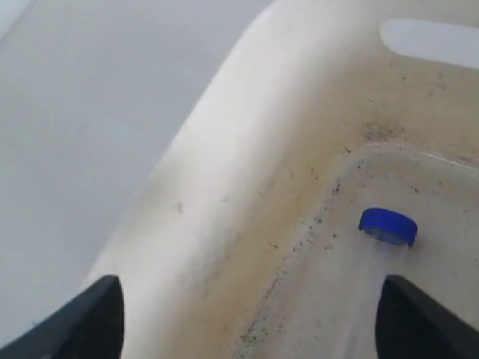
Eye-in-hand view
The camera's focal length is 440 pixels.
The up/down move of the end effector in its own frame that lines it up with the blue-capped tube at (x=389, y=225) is 52 millimetres down.
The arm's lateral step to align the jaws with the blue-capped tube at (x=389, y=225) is 89 millimetres to the right.
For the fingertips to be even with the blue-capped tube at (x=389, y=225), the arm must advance 160 millimetres.
